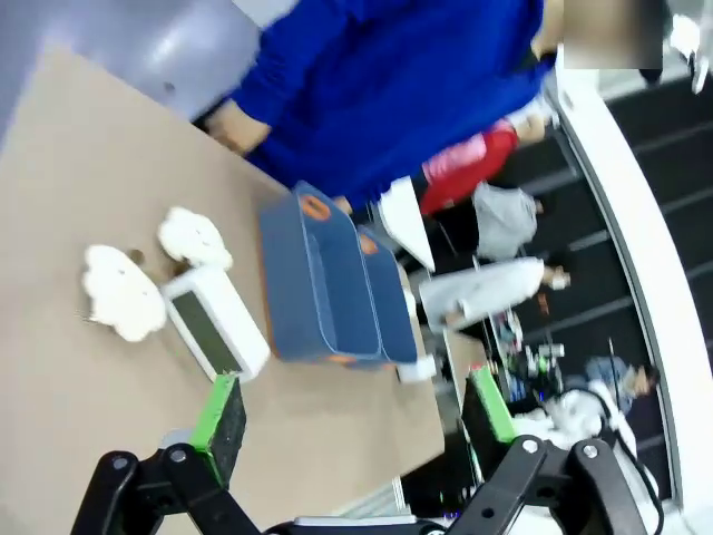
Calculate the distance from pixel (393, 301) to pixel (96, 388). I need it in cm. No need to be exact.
70 cm
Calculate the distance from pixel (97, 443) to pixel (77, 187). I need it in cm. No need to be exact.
26 cm
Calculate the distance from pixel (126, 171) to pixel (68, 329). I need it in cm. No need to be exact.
21 cm
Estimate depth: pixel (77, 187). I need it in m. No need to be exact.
0.36 m
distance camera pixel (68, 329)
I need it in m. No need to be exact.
0.31 m
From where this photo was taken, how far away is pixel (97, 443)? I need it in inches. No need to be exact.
12 in
